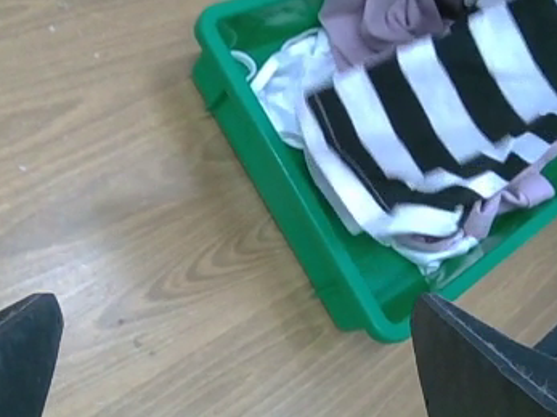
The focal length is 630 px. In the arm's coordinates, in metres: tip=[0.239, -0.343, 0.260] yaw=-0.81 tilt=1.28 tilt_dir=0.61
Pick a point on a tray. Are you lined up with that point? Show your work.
Tray: pixel (275, 162)
Where the gripper would land if lowered vertically: (59, 404)
Offset right in the picture ≈ 0.106 m
Offset up in the picture ≈ 0.146 m
Picture right, in the arm's axes = (cos(yaw), sin(yaw)) = (cos(-0.81), sin(-0.81)) = (0.689, -0.724)
Picture up, in the arm's axes = (-sin(yaw), cos(yaw)) = (0.724, 0.689)
Move = offset right · picture right + offset up · picture up = 0.106 · (0.689, -0.724) + 0.146 · (0.724, 0.689) = (0.179, 0.024) m
New position = tip + move = (0.239, -0.343) + (0.179, 0.024) = (0.418, -0.319) m
Length of the move = √(0.179² + 0.024²) = 0.181 m
Lined up (within 0.02 m)? 0.181 ≥ 0.02, so no
